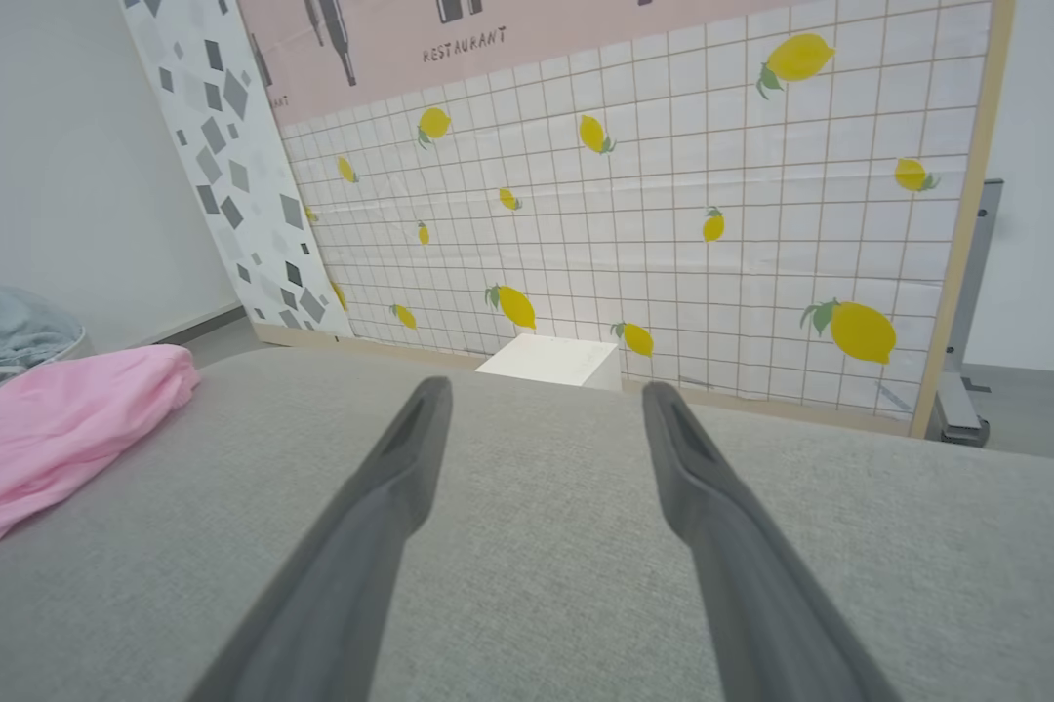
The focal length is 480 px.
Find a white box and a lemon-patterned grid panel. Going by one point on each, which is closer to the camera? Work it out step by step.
White box: at (555, 361), depth ≈ 87.1 cm
Lemon-patterned grid panel: at (687, 194), depth ≈ 70.7 cm
Compare the depths: 70.7 < 87.1
Answer: lemon-patterned grid panel
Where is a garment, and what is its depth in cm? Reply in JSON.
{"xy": [42, 430], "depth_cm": 33.0}
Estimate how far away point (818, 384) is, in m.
0.725
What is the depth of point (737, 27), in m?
0.589
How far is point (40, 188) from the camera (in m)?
1.425
